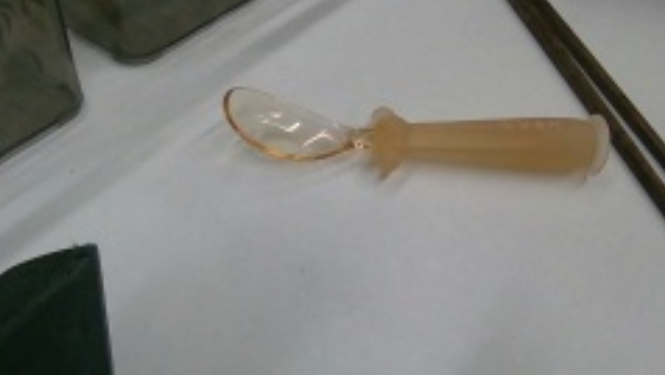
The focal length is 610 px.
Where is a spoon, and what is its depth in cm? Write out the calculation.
Position in the image: (557, 146)
Edges: (231, 124), (607, 154)
Span in pixels = sqrt((607 - 231)^2 + (154 - 124)^2) = 377 px
Physical span ≈ 13.3 cm
Depth = focal length * physical span / span in pixels = 610 * 13.3 / 377 = 21.5 cm
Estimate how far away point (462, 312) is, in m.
0.175
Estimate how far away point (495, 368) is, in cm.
16.4
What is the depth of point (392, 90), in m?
0.236
